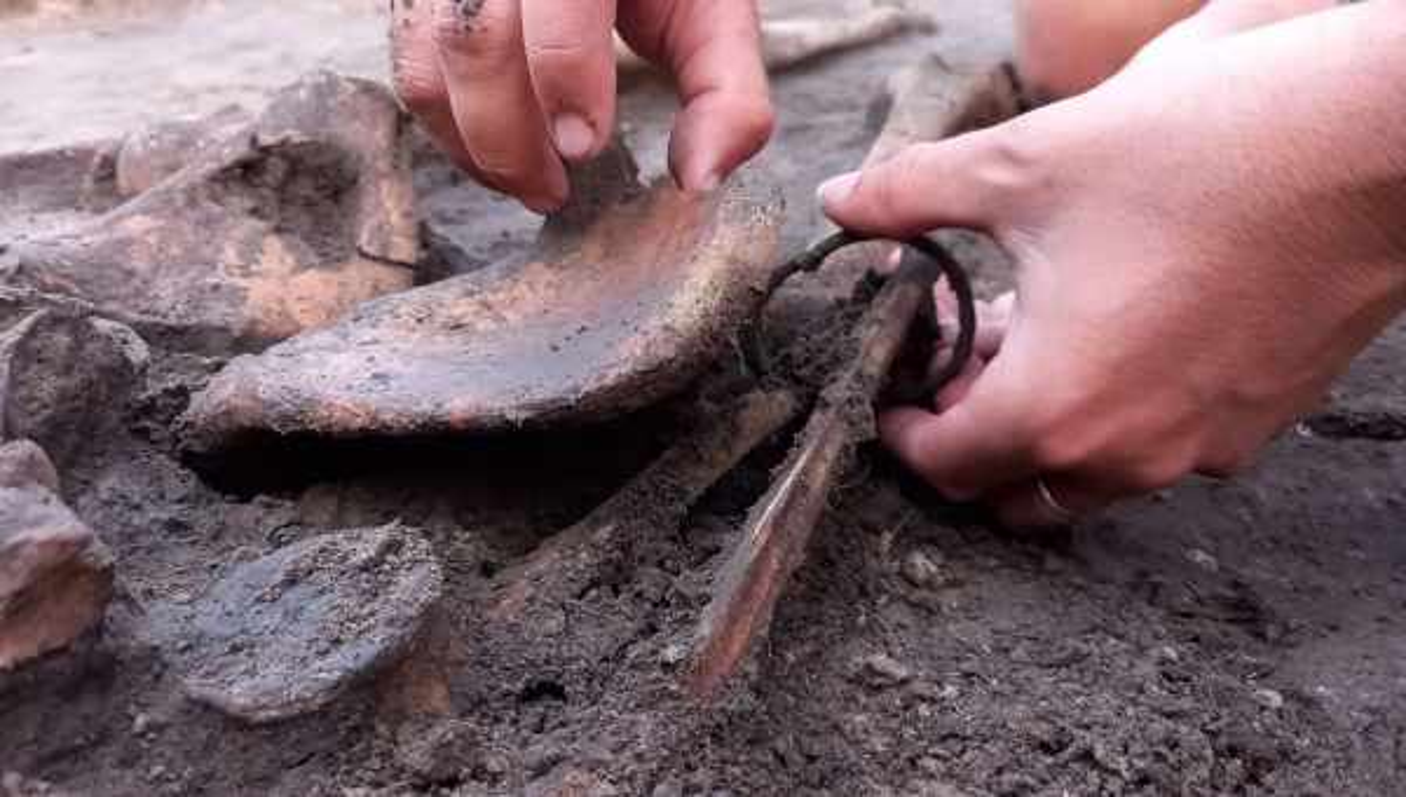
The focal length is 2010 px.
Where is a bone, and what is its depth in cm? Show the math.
Position in the image: (840, 397)
Edge pixels: (713, 697), (975, 73)
Span in pixels = √((975 - 713)² + (697 - 73)²) = 677 px
True span ≈ 19.4 cm
Distance = focal length · true span / span in pixels = 2010 · 19.4 / 677 = 57.6 cm
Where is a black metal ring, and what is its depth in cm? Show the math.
Position in the image: (931, 254)
Edge pixels: (811, 244), (975, 329)
Span in pixels = √((975 - 811)² + (329 - 244)²) = 185 px
True span ≈ 5.9 cm
Distance = focal length · true span / span in pixels = 2010 · 5.9 / 185 = 64.1 cm
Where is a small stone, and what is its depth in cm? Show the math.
Position in the image: (303, 622)
Edge pixels: (181, 671), (439, 566)
Span in pixels = √((439 - 181)² + (671 - 566)²) = 279 px
True span ≈ 6.9 cm
Distance = focal length · true span / span in pixels = 2010 · 6.9 / 279 = 49.7 cm
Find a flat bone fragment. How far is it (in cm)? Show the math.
Position in the image: (523, 327)
Edge pixels: (186, 439), (776, 237)
Span in pixels = √((776 - 186)² + (439 - 237)²) = 624 px
True span ≈ 18.0 cm
Distance = focal length · true span / span in pixels = 2010 · 18.0 / 624 = 58.0 cm
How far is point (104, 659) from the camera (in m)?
0.49
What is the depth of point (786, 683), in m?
0.54
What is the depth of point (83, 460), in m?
0.58
